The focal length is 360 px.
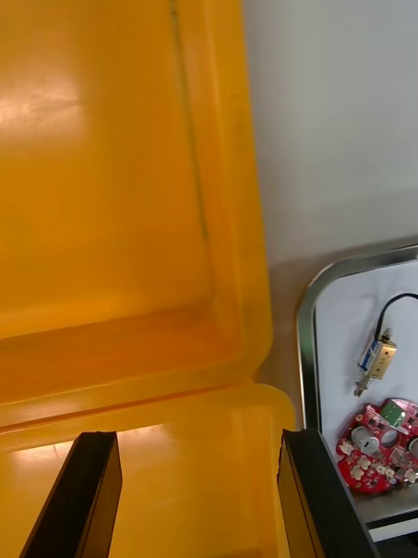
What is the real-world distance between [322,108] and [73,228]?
172 millimetres

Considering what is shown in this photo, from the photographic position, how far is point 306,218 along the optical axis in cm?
24.5

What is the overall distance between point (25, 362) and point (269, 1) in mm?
253

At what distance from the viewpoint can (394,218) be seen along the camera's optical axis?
25.4cm

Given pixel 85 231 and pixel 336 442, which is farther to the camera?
pixel 336 442

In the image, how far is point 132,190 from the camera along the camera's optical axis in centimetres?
22.1

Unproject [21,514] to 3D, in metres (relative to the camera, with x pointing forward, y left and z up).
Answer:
(0.294, 0.153, -0.191)

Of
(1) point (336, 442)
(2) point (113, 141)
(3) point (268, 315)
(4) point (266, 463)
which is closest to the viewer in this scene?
(3) point (268, 315)

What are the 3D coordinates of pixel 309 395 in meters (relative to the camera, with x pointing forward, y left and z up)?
(0.259, -0.071, -0.083)

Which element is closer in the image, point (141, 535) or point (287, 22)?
point (287, 22)

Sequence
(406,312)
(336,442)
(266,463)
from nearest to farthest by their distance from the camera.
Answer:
(266,463) < (406,312) < (336,442)

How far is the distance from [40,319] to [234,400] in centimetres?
13.8

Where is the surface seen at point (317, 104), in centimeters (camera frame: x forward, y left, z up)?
(22.1, -6.7, 10.7)

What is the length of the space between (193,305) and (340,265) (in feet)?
0.328

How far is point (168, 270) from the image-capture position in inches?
9.51

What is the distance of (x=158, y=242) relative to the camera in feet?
0.768

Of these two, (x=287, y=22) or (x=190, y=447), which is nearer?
(x=287, y=22)

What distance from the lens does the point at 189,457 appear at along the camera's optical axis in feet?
0.982

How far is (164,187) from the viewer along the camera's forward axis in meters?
0.223

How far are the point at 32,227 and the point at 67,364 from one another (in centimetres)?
8.6

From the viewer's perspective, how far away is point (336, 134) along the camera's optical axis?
22.9cm

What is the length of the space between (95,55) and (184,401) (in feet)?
0.641

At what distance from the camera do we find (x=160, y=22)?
192mm
